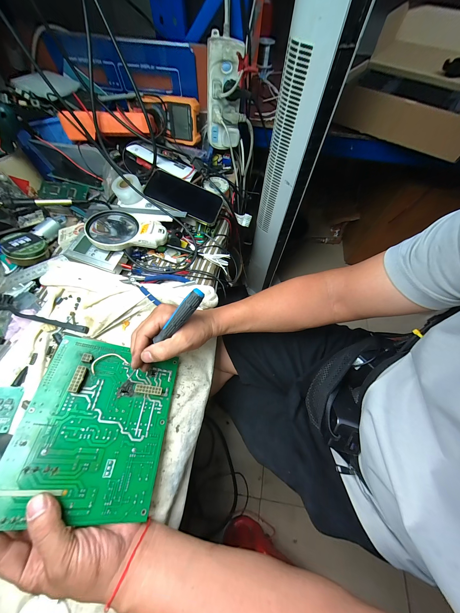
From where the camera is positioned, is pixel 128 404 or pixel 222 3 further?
pixel 222 3

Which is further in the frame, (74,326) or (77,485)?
(74,326)

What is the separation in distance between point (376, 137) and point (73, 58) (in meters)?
0.734

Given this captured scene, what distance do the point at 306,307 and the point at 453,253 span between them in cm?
17.3

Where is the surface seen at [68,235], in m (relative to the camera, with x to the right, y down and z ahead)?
(-0.329, -0.146, 0.432)

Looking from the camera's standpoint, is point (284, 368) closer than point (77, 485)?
No

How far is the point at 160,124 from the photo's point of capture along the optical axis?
489 millimetres

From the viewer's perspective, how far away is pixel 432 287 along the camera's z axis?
0.238 metres

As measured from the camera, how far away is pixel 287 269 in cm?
118.5

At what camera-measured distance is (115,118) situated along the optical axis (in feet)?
1.375

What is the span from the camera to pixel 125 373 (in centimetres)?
29.8

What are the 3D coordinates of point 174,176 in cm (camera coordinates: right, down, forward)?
(-11.9, -27.9, 45.4)

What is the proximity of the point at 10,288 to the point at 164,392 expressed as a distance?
342 mm

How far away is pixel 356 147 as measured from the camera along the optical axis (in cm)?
60.4

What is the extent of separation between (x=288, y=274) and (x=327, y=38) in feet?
2.882

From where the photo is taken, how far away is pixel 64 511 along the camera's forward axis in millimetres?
219

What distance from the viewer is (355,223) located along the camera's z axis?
1.241 m

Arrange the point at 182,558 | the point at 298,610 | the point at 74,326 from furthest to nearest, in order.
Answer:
1. the point at 74,326
2. the point at 182,558
3. the point at 298,610

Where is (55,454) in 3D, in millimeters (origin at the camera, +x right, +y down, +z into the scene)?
(-194, 164, 234)

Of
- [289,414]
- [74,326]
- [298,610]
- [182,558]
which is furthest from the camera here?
[289,414]

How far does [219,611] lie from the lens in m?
0.192

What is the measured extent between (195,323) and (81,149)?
442 millimetres

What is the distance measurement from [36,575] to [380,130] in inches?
39.60
